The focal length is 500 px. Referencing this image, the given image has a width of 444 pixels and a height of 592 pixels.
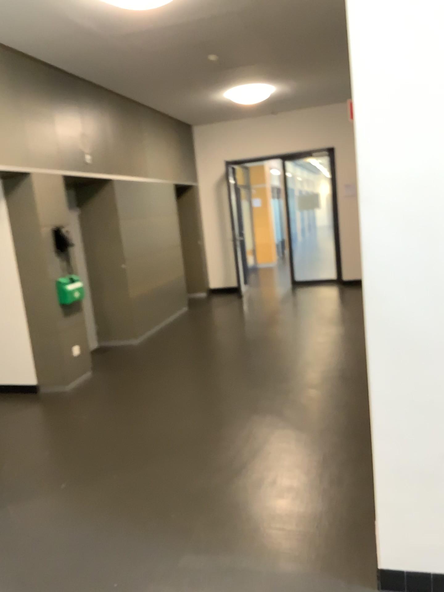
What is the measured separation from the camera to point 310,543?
2301 millimetres

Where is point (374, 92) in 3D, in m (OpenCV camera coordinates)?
(0.52, -0.66, 1.68)

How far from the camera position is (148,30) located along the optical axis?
4.12m

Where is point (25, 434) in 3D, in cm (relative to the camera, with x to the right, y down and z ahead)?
(-150, 111, 383)

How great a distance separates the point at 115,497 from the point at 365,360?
176 cm

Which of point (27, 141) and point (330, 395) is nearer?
point (330, 395)

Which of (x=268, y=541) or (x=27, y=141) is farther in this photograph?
(x=27, y=141)

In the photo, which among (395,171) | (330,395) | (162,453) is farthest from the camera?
(330,395)

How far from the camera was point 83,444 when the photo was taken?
3.58 metres

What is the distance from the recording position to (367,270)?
5.89 ft

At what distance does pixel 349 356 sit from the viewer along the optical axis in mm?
4824

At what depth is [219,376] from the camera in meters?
4.68

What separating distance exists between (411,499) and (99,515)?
5.40 feet

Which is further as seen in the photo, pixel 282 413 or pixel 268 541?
pixel 282 413

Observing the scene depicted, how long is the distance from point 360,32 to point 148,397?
3.43 metres

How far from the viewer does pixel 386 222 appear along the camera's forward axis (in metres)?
1.75

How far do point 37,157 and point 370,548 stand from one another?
398 centimetres

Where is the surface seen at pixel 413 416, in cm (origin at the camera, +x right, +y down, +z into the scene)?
(71, 47, 184)

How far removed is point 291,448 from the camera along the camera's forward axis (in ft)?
10.5

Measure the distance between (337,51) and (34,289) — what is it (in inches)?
147

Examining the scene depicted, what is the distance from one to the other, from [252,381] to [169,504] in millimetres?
1851

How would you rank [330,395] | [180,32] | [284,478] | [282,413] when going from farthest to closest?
[180,32]
[330,395]
[282,413]
[284,478]

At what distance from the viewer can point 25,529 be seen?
2.65 metres
